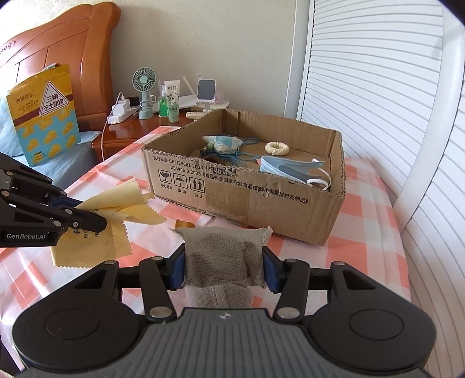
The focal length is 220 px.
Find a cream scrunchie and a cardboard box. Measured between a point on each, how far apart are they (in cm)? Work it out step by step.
Cream scrunchie: at (276, 149), depth ≈ 39.0 cm
Cardboard box: at (247, 196), depth ≈ 23.8 cm
Difference in the image plane ≈ 11.5 cm
Depth difference = 39.0 − 23.8 = 15.2 cm
Distance = √(difference in the image plane² + depth difference²) = √(11.5² + 15.2²) = 19.1 cm
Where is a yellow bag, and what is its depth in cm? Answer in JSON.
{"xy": [57, 131], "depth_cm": 56.8}
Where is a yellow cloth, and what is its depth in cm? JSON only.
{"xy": [80, 248], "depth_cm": 17.4}
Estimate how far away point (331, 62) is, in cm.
57.8
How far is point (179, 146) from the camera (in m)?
0.344
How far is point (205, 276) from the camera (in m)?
0.122
